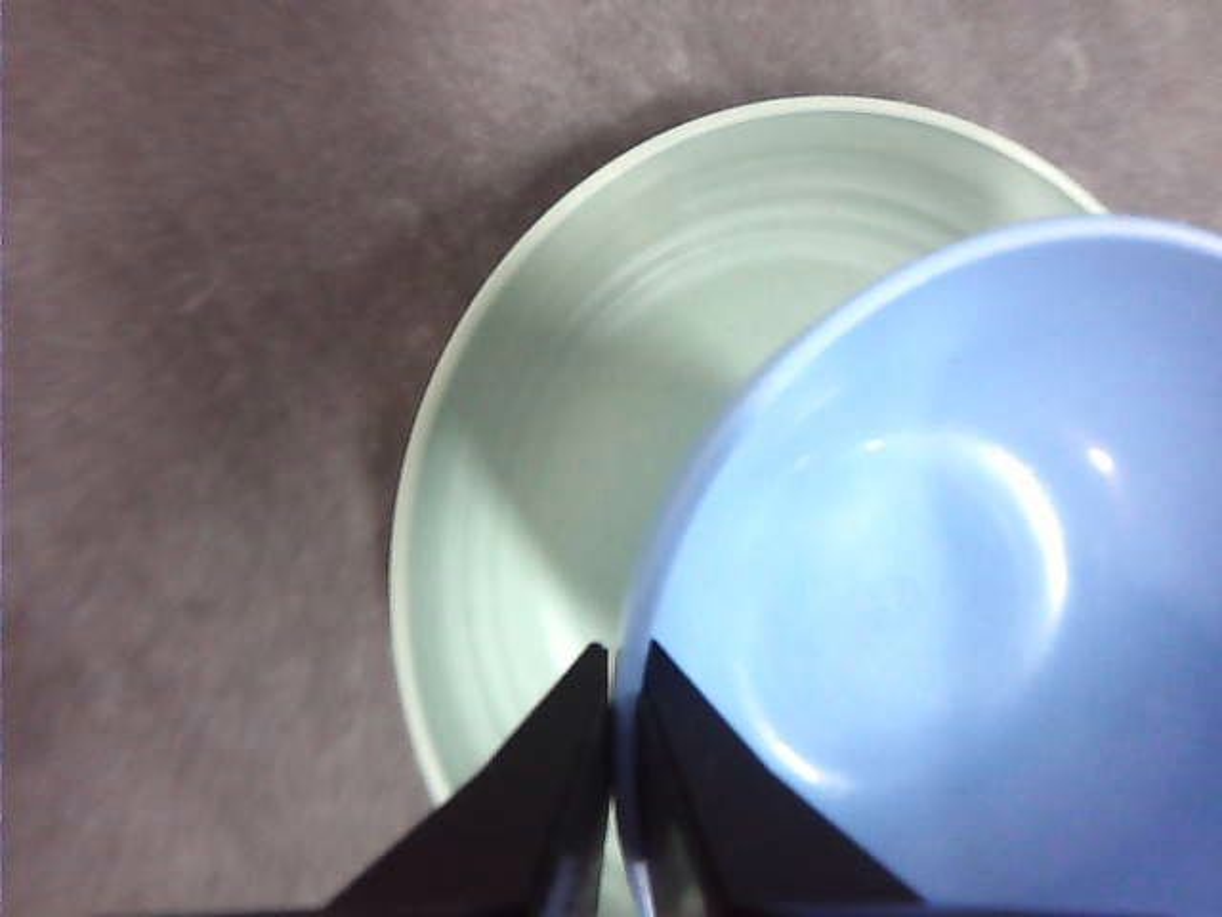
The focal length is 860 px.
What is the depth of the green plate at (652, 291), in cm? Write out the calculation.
Physical size ≈ 15.4 cm
Edge pixels: (391, 598), (934, 113)
Size in the image = √((934 - 391)² + (598 - 113)²) = 728 px
Distance = focal length · physical size / size in the image = 860 · 15.4 / 728 = 18.2 cm
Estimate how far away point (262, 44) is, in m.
0.181
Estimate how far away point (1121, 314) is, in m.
0.136
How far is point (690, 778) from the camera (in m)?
0.084
